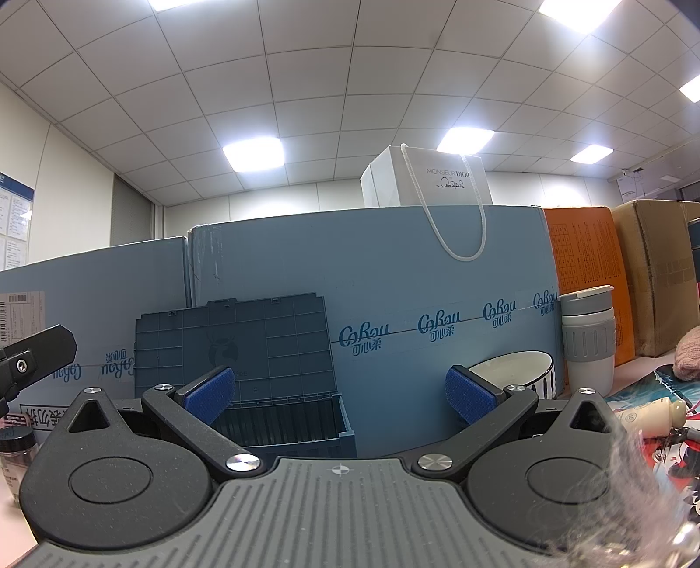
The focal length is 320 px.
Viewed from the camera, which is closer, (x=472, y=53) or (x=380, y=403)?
(x=380, y=403)

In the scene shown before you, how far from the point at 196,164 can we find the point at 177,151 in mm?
357

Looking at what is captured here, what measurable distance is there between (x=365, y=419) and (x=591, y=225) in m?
0.474

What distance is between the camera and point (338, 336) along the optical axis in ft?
1.044

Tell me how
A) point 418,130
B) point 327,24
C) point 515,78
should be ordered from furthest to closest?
point 418,130, point 515,78, point 327,24

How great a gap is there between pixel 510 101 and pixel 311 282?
3.149 metres

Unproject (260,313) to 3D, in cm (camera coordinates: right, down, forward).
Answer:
(-7.1, 2.2, 29.8)

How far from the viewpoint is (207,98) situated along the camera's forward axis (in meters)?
2.046

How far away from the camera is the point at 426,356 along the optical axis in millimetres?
330

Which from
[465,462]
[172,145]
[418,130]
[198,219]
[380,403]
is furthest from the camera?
[198,219]

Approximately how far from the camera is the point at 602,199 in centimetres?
407.1

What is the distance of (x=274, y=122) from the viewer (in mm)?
2575

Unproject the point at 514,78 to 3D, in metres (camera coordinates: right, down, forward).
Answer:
(1.475, -1.772, 2.014)

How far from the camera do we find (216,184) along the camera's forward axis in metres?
3.630

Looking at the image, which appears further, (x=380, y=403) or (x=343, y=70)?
(x=343, y=70)

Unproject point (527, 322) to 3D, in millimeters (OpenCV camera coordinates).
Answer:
(236, 39, 357)

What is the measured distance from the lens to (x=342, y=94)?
2.293 m

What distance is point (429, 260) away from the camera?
1.126 ft

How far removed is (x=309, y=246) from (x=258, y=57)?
211.2 cm

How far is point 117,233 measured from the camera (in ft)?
9.261

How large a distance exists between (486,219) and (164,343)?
382 mm

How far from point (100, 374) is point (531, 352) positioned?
1.578 feet

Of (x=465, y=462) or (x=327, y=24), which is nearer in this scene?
(x=465, y=462)
